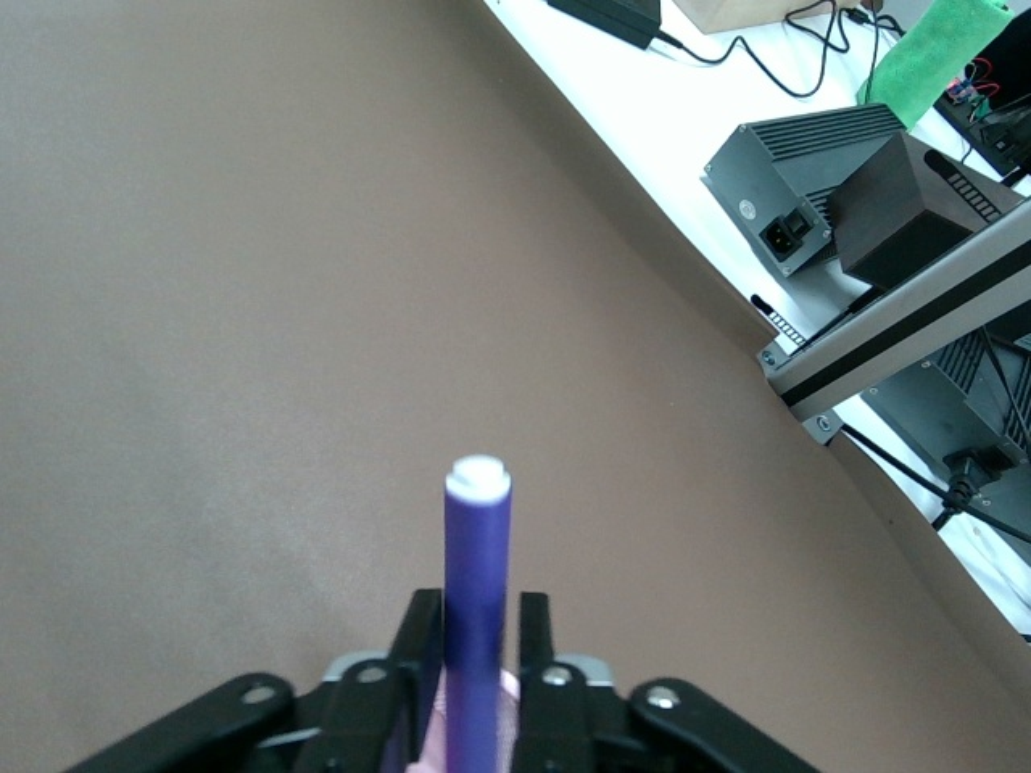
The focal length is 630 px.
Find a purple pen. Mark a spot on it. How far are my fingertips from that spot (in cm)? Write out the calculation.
Where the fingertips would meet: at (481, 629), depth ≈ 16.4 cm
Purple pen: at (477, 487), depth ≈ 13.6 cm
Forward = object depth - fingertip depth = 13.6 - 16.4 = -2.8 cm
Right of the fingertips ≈ 0.1 cm
Down from the fingertips ≈ -4.2 cm
Straight-line distance = sqrt(forward^2 + right^2 + down^2) = sqrt((-2.8)^2 + 0.1^2 + (-4.2)^2) = 5.0 cm
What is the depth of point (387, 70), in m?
0.43
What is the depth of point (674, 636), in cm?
31.9
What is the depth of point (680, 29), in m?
0.64
